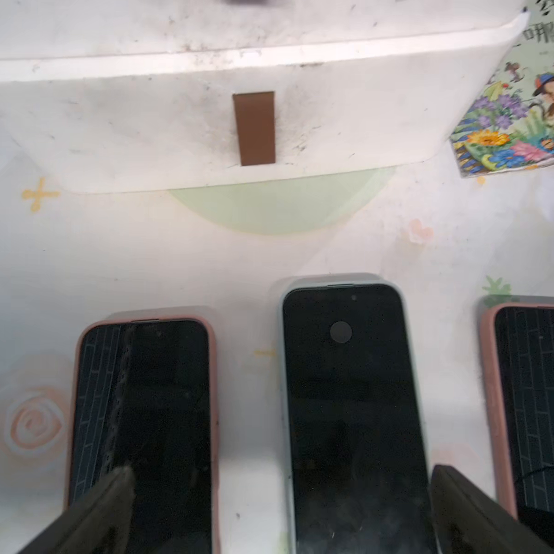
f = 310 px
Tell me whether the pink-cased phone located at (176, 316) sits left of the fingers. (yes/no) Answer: yes
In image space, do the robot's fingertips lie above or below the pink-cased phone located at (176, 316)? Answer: below
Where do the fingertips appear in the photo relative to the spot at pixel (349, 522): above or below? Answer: above
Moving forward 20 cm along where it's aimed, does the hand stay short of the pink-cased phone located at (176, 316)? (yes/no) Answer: no
